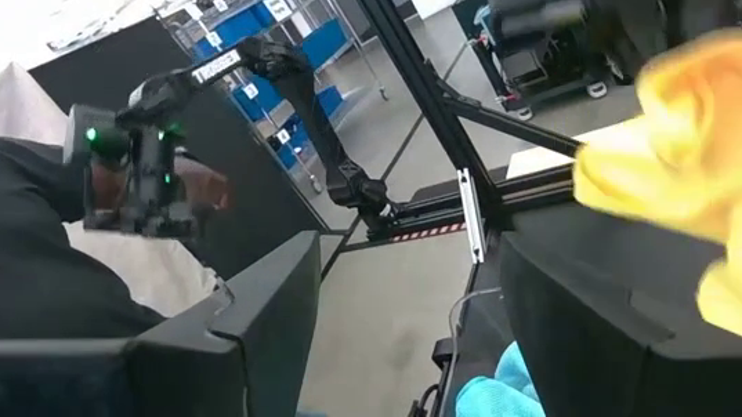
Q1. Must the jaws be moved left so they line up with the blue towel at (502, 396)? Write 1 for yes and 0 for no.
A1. 0

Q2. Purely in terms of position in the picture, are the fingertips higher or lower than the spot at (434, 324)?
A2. higher

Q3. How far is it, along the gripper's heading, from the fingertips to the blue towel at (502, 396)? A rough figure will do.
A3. 18 centimetres

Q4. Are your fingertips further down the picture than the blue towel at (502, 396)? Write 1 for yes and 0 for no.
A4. 0

